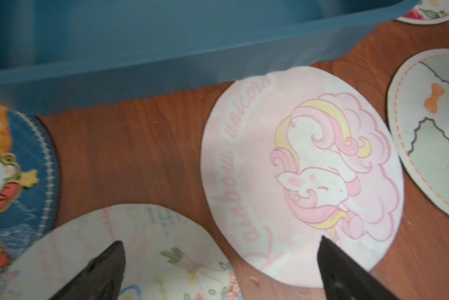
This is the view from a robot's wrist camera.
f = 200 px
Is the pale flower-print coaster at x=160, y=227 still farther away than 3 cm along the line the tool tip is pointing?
yes

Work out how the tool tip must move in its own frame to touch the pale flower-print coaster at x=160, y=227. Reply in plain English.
Move 4.9 cm left, 4.0 cm down and 4.2 cm forward.

